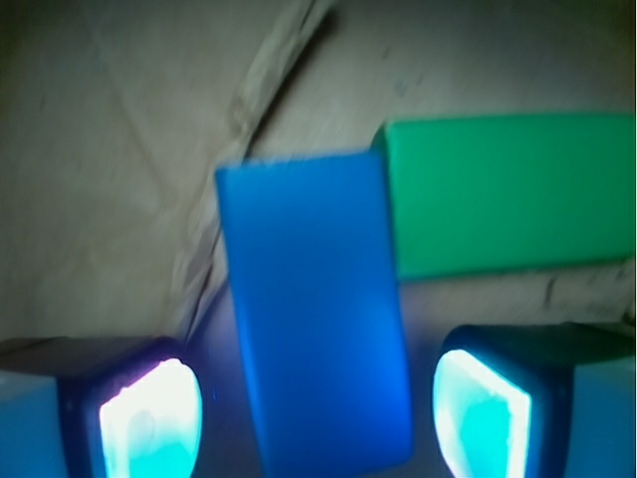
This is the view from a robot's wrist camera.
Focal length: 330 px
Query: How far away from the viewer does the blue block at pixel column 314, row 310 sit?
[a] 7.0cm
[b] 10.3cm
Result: a
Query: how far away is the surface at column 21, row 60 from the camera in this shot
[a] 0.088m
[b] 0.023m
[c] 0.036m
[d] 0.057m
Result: a
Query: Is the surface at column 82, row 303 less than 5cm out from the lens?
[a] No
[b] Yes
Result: a
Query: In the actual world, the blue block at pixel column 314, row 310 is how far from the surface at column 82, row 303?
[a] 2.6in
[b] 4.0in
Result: a
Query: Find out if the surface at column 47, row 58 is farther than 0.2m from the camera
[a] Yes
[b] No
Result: b
